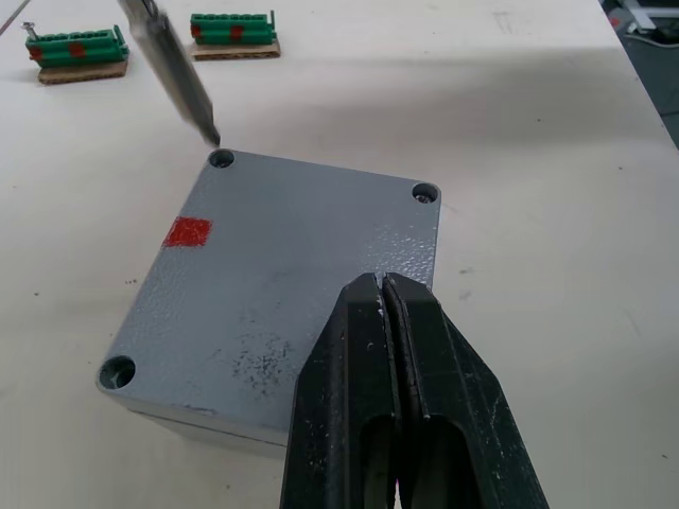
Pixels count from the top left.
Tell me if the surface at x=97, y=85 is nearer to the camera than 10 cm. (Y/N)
N
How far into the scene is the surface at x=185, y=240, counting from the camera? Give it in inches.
Approx. 4.3 in
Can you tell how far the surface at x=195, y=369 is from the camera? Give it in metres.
Approx. 0.091 m
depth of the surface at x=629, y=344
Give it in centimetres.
Approx. 15.7 cm
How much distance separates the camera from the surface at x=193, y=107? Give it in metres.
Approx. 0.109 m
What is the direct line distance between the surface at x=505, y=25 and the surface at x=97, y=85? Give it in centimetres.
Approx. 26.0 cm
